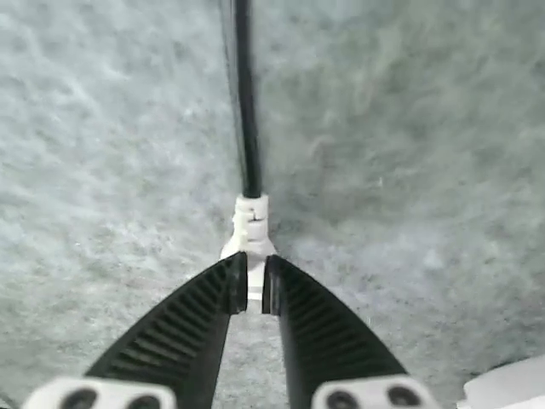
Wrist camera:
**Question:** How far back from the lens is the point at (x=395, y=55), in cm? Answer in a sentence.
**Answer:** The distance between the lens and the point at (x=395, y=55) is 9 cm.

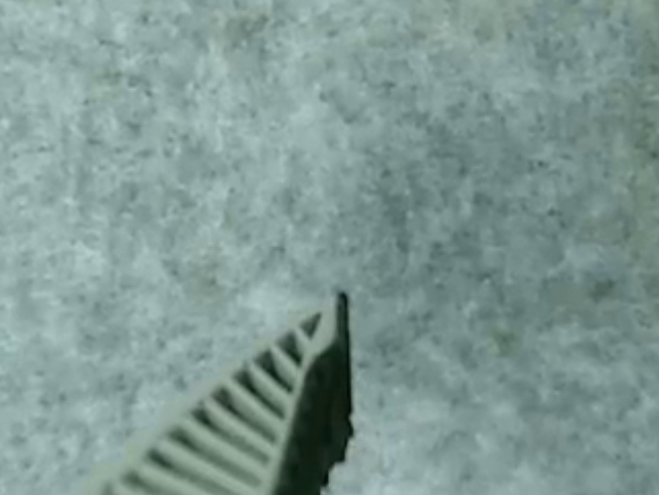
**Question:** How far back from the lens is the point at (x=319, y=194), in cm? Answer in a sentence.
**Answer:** The distance between the lens and the point at (x=319, y=194) is 14 cm.

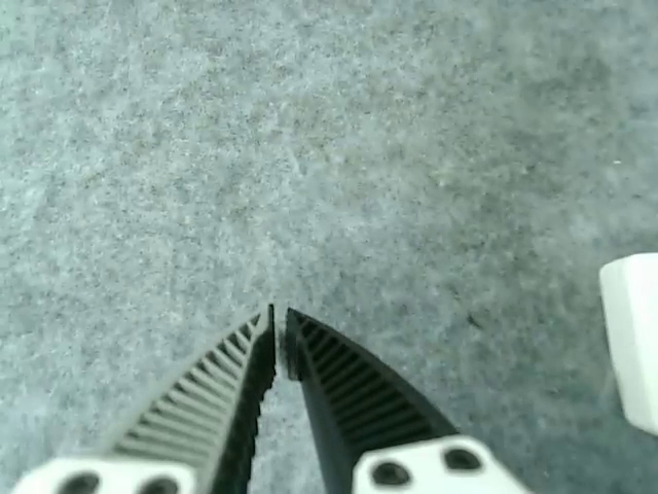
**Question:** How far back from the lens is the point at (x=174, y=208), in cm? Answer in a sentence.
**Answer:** The distance between the lens and the point at (x=174, y=208) is 17 cm.

